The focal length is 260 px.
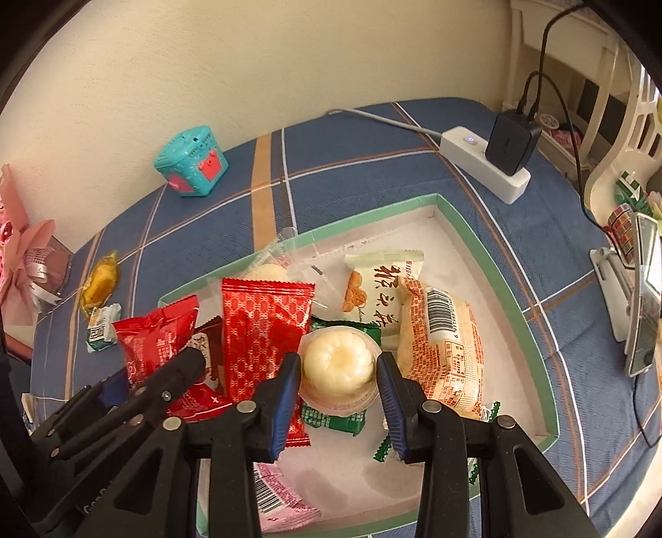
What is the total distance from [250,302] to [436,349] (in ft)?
0.372

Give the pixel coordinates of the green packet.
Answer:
(331, 414)

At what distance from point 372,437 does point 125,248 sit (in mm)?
442

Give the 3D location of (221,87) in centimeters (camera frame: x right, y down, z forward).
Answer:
(-17.4, -31.3, 26.6)

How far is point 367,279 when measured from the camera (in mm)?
189

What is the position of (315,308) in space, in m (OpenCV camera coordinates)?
(-0.016, 0.014, 0.211)

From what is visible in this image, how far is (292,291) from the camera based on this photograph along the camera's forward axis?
15.9 cm

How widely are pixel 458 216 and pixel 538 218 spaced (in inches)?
5.02

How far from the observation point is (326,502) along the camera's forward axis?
0.471ft

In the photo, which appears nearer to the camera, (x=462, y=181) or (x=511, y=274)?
(x=511, y=274)

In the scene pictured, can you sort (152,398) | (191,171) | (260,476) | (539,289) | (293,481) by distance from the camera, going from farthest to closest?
(191,171) → (539,289) → (293,481) → (260,476) → (152,398)

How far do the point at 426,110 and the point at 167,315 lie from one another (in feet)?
1.482

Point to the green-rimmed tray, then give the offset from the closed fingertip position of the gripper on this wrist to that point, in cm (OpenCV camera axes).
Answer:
(492, 265), offset (12.2, -5.7, 4.2)

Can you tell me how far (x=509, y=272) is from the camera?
19.4 centimetres

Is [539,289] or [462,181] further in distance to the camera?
[462,181]

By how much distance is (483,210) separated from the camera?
0.226 meters

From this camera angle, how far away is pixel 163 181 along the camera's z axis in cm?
36.7

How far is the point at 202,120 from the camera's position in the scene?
0.302 metres

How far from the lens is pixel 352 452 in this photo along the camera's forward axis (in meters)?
0.159
